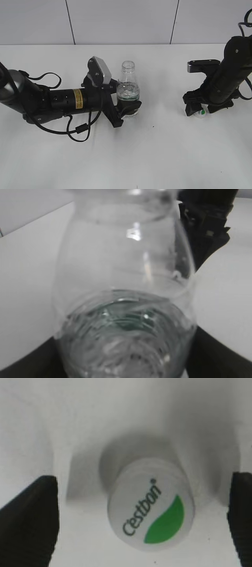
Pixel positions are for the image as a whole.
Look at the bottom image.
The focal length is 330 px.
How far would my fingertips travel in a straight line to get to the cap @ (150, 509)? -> 0.015m
